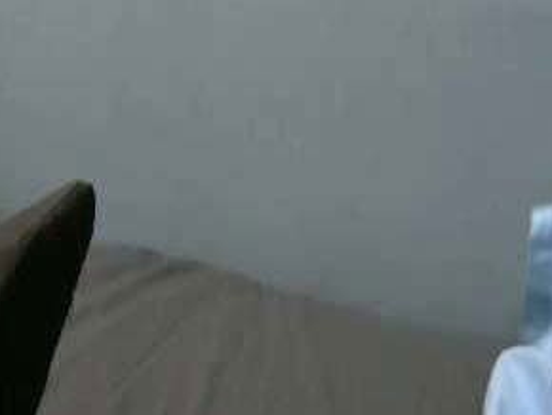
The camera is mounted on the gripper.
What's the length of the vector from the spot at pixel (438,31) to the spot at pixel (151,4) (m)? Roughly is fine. They're about 0.37 m apart.
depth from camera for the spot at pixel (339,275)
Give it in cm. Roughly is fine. Its depth is about 78 cm.
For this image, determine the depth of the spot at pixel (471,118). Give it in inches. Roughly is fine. Roughly 28 in from the viewpoint.
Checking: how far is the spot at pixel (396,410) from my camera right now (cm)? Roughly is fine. Roughly 56 cm from the viewpoint.
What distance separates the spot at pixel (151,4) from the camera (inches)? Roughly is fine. Its depth is about 32 in.
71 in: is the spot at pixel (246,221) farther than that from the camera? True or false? False.
